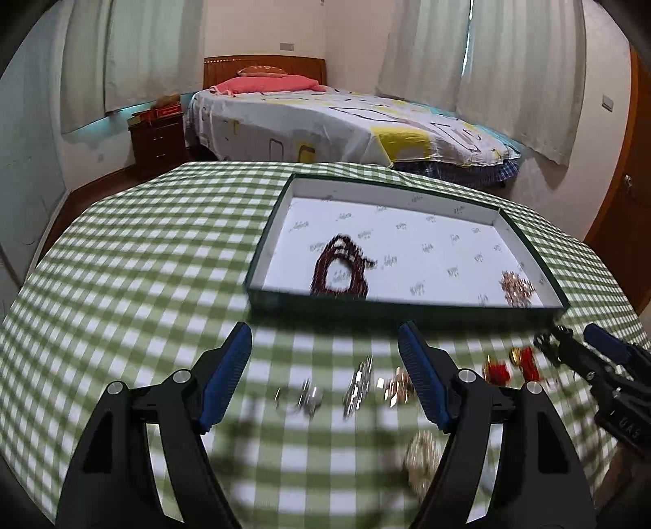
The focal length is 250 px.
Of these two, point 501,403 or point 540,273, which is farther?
point 540,273

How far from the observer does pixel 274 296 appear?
0.170 m

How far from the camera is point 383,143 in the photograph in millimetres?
509

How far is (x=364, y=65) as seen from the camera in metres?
1.870

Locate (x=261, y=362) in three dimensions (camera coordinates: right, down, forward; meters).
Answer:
(-0.045, 0.070, 0.162)

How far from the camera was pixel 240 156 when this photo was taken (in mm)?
1062

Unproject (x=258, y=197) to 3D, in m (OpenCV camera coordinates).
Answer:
(-0.094, -0.091, 0.337)

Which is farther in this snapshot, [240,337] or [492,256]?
[492,256]

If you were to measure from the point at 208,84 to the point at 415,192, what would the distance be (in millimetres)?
2304

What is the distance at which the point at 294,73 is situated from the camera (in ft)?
6.835

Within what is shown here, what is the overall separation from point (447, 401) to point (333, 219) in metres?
0.260

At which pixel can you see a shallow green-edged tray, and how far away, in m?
[407, 307], 0.170 m

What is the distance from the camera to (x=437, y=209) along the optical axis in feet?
1.113

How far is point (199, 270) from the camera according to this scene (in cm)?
22.1

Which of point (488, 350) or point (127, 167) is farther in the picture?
point (127, 167)

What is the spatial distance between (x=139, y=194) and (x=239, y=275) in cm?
30.1

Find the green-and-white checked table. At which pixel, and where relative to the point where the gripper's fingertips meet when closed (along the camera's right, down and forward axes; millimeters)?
(142, 264), offset (-198, -33, 89)

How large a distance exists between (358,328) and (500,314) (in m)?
0.126

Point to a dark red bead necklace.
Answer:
(340, 266)

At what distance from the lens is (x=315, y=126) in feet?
2.002

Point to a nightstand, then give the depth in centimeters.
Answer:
[157, 138], 143.7 centimeters

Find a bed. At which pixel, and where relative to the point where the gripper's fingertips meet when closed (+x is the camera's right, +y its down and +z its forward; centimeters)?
(325,118), offset (0.0, -41.0, 44.7)
